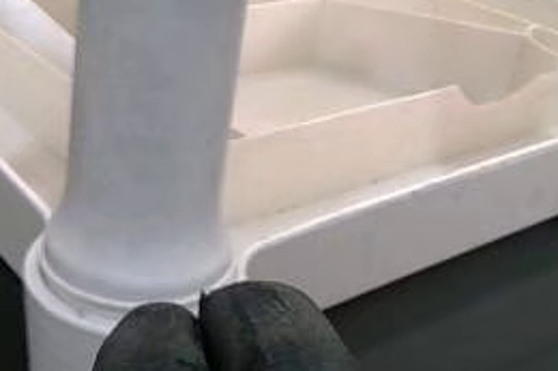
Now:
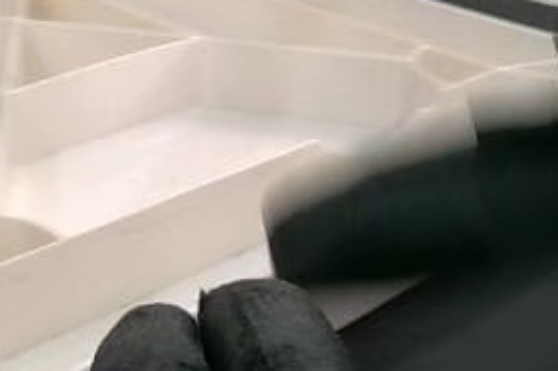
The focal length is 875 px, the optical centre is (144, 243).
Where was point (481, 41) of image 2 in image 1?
out of view
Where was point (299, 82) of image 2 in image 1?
[414, 46]
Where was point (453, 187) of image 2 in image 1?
moved
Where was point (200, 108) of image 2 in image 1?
[313, 61]
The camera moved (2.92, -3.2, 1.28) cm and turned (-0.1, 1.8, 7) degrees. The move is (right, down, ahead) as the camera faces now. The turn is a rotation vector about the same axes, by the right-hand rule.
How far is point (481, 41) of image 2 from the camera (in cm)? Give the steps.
Same point in image 1: out of view, so can't triangulate
Depth ~ 37.2 cm
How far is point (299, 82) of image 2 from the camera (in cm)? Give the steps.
Same point in image 1: (414, 46)
Lens distortion: small
Corrected for the turn = (414, 46) rotated by (0.1, -1.8, -7) degrees = (359, 17)
Shift in y = 17 - 82 = -65 px
Pixels from centre = 17 - 243 = -226 px
Depth = (focal length * move down - pixels from centre * move ahead) / shift = (875 * (-3.2) - (-226) * 1.28) / (-65) = (-2800 - (-289.28)) / (-65) = -2510.72 / (-65) = 38.6 cm
